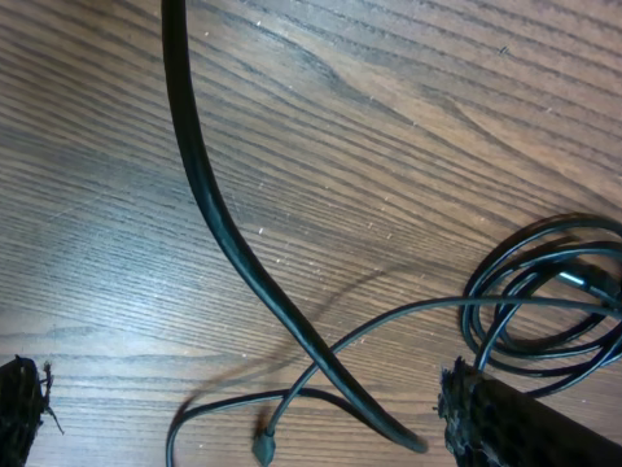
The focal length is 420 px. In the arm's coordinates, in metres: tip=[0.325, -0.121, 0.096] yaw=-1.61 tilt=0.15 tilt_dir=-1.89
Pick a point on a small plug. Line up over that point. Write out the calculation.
Small plug: pixel (263, 441)
Going straight down, the gripper lands at: (213, 197)
Offset right in the picture ~ 0.028 m
Offset up in the picture ~ -0.174 m
Picture right, in the arm's axes = (cos(yaw), sin(yaw)) = (cos(-1.61), sin(-1.61)) = (-0.039, -0.999)
Picture up, in the arm's axes = (-sin(yaw), cos(yaw)) = (0.999, -0.039)
Move = offset right * picture right + offset up * picture up = 0.028 * (-0.039, -0.999) + (-0.174) * (0.999, -0.039) = (-0.175, -0.021) m
Goal = tip + move = (0.325, -0.121) + (-0.175, -0.021) = (0.150, -0.142) m
Length of the move = sqrt((-0.175)**2 + (-0.021)**2) = 0.176 m
Lined up before moving (within 0.02 m)? 0.176 >= 0.02, so no
